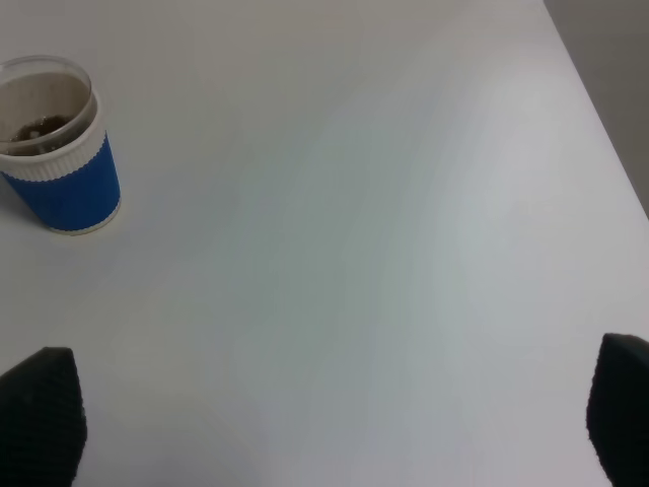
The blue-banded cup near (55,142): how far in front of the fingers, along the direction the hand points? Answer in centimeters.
24.3 centimetres
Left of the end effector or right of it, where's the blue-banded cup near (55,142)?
left
